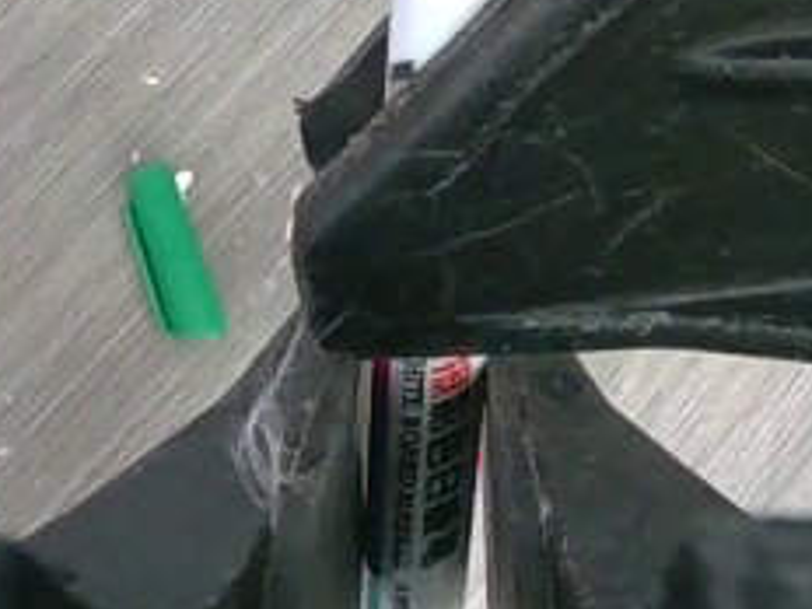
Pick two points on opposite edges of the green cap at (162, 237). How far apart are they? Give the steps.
True span: about 4.0 cm
Edges: (140, 170), (196, 336)
Span in the image = sqrt((196 - 140)^2 + (336 - 170)^2) = 175 px
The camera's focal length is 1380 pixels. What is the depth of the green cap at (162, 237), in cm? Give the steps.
Depth = focal length * true span / span in the image = 1380 * 4.0 / 175 = 31.5 cm
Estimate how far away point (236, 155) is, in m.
0.327
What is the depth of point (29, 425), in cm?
30.6
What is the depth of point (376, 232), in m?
0.099
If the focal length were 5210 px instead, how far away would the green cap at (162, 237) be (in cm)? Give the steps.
Depth = focal length * true span / span in the image = 5210 * 4.0 / 175 = 119.1 cm
